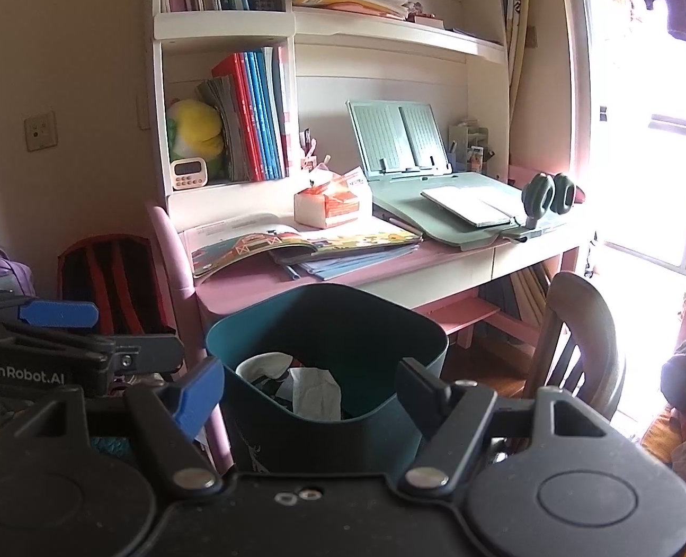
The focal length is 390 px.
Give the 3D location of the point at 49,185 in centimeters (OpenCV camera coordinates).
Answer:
(-69.8, -22.5, 73.5)

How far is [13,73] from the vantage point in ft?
1.948

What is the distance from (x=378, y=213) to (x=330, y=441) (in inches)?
24.16

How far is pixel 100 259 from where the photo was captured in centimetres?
80.8

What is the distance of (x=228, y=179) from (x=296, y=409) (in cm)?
56.3

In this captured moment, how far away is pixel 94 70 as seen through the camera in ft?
2.316

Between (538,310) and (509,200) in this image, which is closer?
(509,200)

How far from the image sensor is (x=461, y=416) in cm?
8.0

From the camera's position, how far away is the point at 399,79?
3.696 ft

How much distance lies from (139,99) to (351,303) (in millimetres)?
730

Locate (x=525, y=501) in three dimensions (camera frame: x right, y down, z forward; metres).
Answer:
(0.029, 0.035, 0.050)

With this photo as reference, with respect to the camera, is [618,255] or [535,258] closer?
[535,258]

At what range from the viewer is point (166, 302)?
0.902 metres

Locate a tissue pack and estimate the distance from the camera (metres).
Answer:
[331,204], 0.693 metres

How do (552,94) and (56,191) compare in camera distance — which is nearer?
(56,191)

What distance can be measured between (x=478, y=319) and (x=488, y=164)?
0.569 m

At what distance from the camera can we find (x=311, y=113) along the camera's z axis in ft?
3.331

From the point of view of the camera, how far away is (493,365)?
4.908 ft

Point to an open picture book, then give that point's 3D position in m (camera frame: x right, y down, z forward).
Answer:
(299, 244), at (-0.062, -0.049, 0.567)
